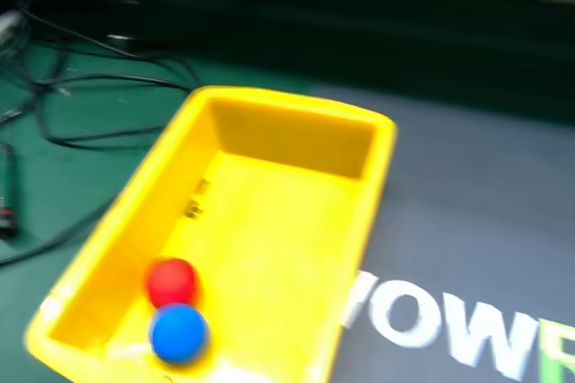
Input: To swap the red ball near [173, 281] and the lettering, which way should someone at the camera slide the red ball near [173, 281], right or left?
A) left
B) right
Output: B
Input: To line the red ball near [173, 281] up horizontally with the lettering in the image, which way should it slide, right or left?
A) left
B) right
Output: B
